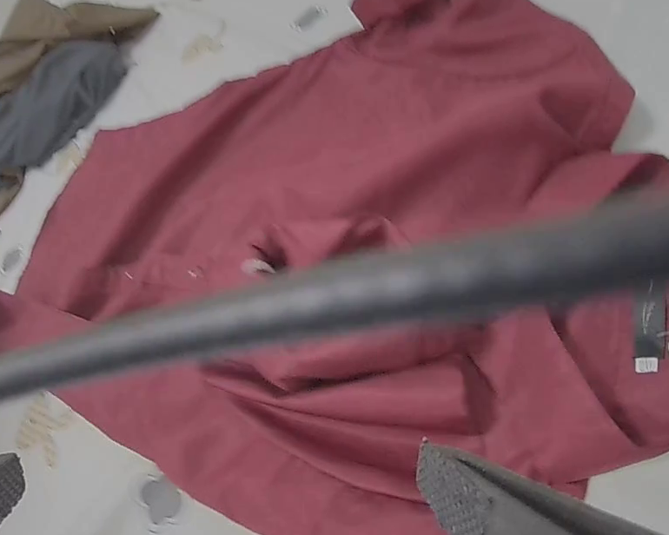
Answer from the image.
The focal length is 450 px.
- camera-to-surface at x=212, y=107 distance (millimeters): 424
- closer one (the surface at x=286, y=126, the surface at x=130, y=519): surface at x=130, y=519
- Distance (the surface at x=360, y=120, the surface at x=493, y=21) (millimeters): 133
